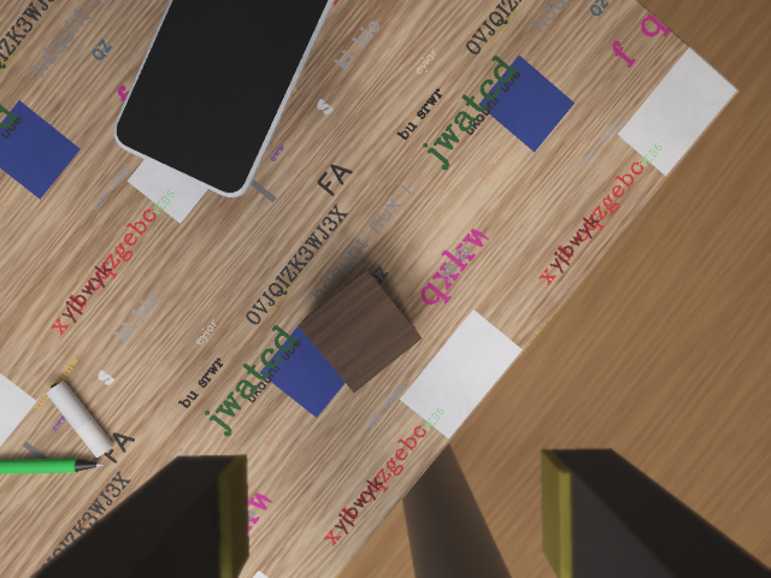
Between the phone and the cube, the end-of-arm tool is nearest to the cube.
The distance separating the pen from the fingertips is twenty-eight centimetres.
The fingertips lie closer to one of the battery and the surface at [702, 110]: the battery.
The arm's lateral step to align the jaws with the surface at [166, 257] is twelve centimetres left.
